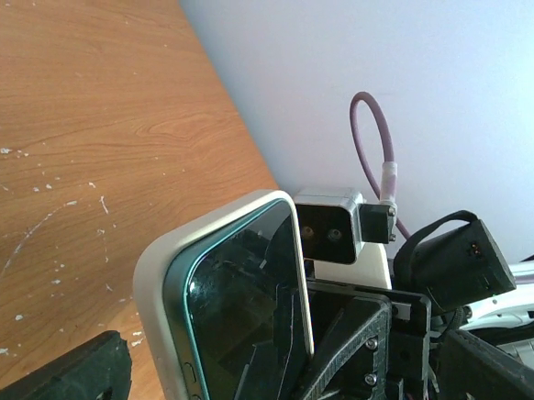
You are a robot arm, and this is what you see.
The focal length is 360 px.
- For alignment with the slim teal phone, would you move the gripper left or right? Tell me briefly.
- Left, as far as I can tell.
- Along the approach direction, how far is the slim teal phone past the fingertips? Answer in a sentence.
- The slim teal phone is 2.2 cm ahead.
